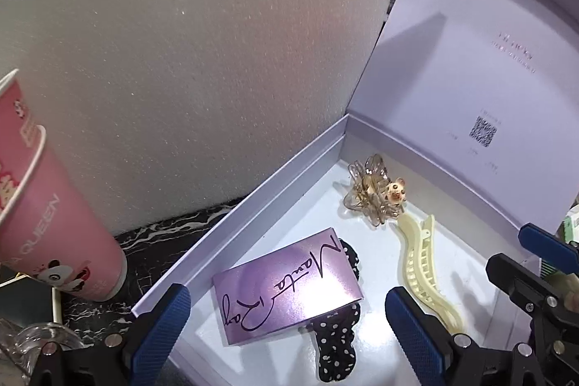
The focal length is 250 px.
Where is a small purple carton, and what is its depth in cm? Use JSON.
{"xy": [301, 282], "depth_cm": 15.0}
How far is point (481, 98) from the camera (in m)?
0.138
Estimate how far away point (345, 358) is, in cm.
13.6
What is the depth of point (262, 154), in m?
0.198
